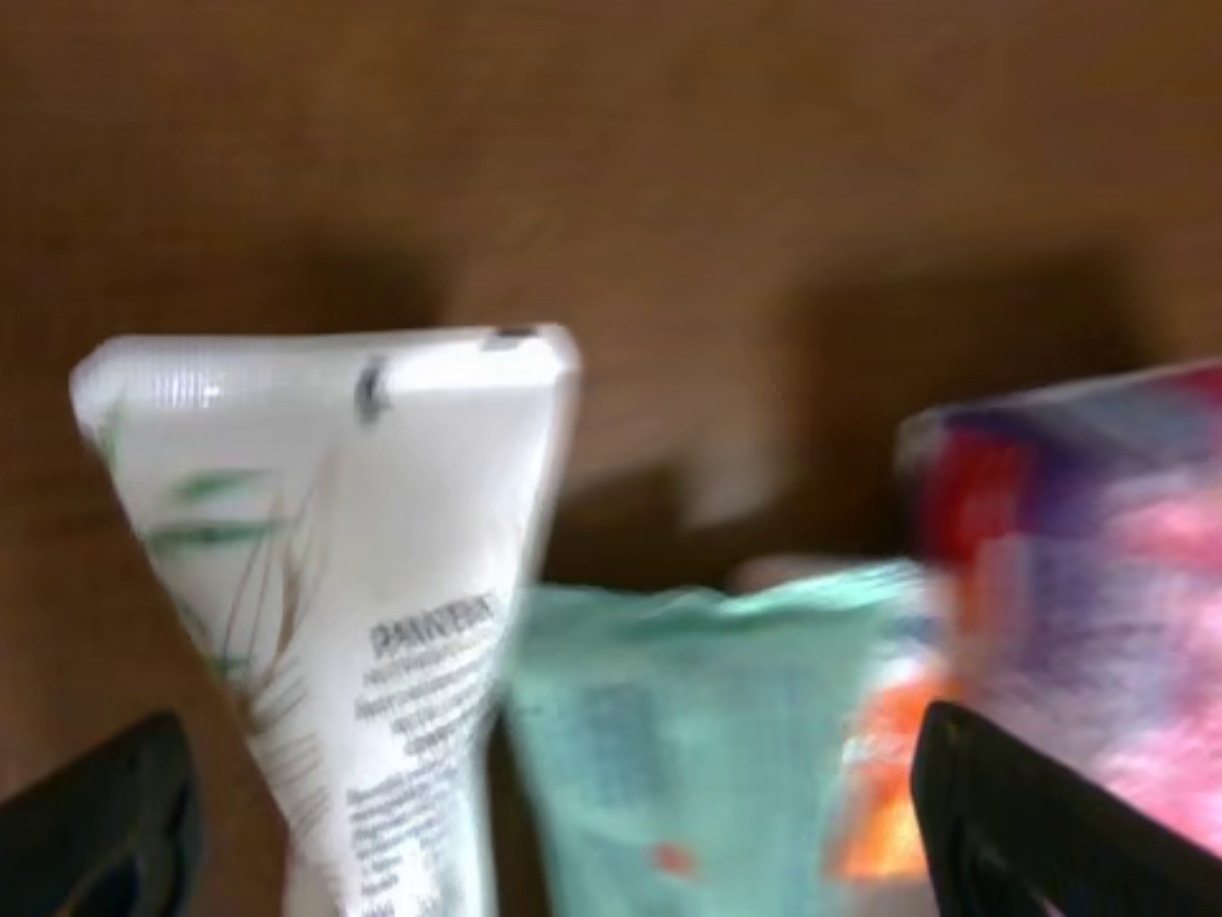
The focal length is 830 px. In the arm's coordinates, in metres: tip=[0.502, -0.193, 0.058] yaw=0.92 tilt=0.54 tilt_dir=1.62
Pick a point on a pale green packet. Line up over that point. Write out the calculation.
Pale green packet: at (686, 696)
Going straight down, the gripper lands at: (495, 692)
Error right in the picture ≈ 0.041 m
Error up in the picture ≈ -0.013 m
Picture right, in the arm's axes = (cos(yaw), sin(yaw)) = (cos(0.92), sin(0.92)) = (0.606, 0.796)
Picture up, in the arm's axes = (-sin(yaw), cos(yaw)) = (-0.796, 0.606)
Move = error right × picture right + error up × picture up = 0.041 × (0.606, 0.796) + (-0.013) × (-0.796, 0.606) = (0.035, 0.025) m
New position = tip + move = (0.502, -0.193) + (0.035, 0.025) = (0.537, -0.168) m
Length of the move = √(0.035² + 0.025²) = 0.043 m
Lined up before the move (within 0.02 m)? 0.043 ≥ 0.02, so no
